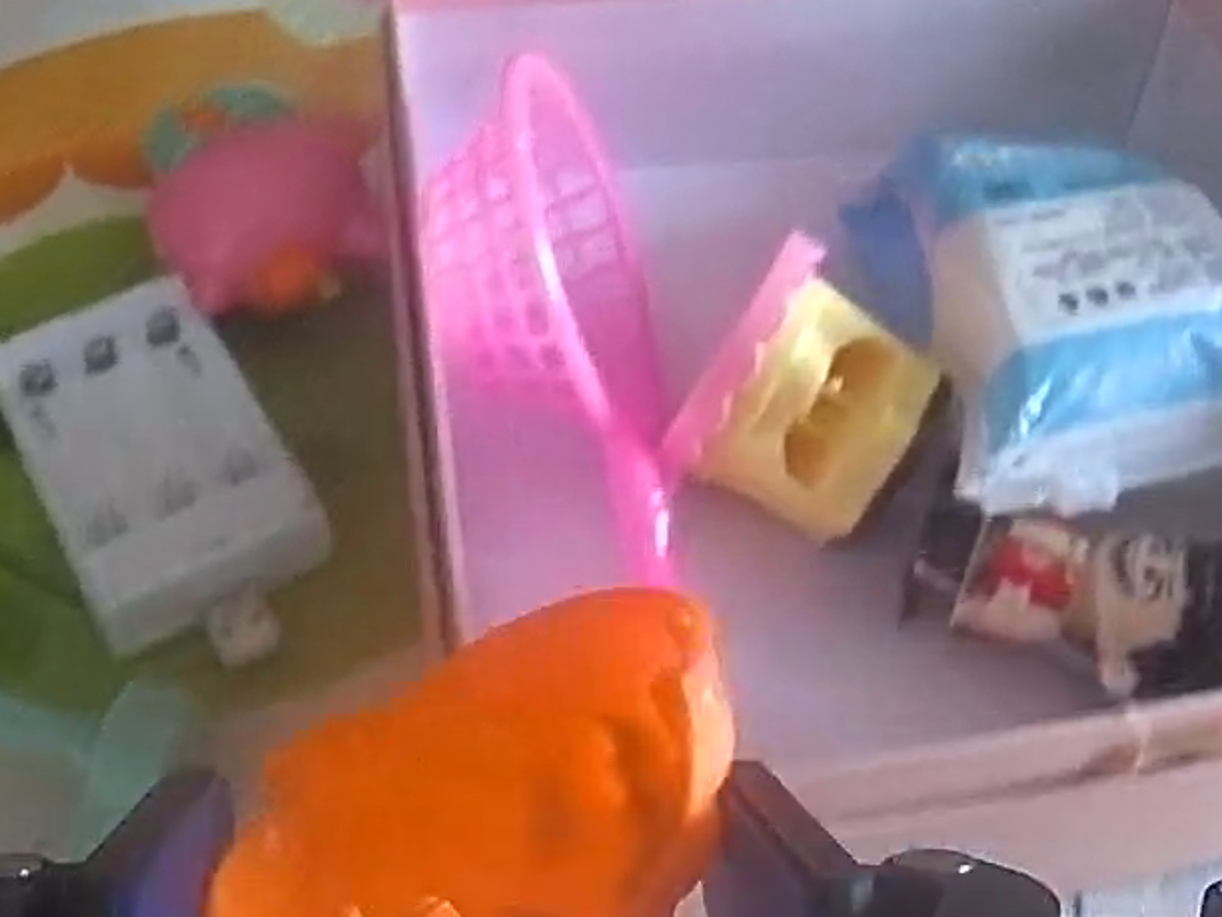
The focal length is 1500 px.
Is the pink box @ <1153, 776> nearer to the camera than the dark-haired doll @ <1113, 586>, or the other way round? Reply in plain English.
Depth-wise, of the dark-haired doll @ <1113, 586> and the pink box @ <1153, 776>, the nearer is the pink box.
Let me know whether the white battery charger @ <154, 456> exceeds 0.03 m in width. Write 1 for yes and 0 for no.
1
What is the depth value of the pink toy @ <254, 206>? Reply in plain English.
The camera sees the pink toy @ <254, 206> at a depth of 31.8 cm.
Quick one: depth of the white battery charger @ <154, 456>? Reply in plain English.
The depth of the white battery charger @ <154, 456> is 29.5 cm.
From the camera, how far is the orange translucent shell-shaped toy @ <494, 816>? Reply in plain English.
The orange translucent shell-shaped toy @ <494, 816> lies at roughly 12.9 cm from the camera.
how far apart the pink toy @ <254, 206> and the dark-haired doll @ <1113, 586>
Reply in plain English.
The pink toy @ <254, 206> and the dark-haired doll @ <1113, 586> sit about 19.1 cm from each other.
